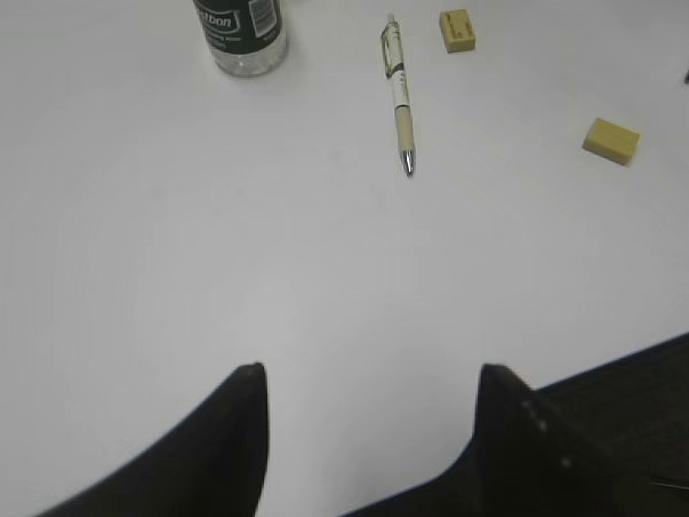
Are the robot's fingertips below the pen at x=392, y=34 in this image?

Yes.

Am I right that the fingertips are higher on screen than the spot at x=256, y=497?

Yes.

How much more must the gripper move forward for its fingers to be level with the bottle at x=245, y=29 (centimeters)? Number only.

31.5

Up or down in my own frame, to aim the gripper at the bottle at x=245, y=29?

up

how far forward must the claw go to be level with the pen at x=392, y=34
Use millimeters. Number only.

365

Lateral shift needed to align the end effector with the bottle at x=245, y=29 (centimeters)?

left: 8.2

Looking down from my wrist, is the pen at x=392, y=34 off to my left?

No.

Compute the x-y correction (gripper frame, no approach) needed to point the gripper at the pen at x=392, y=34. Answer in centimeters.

right: 2.2, then up: 7.4

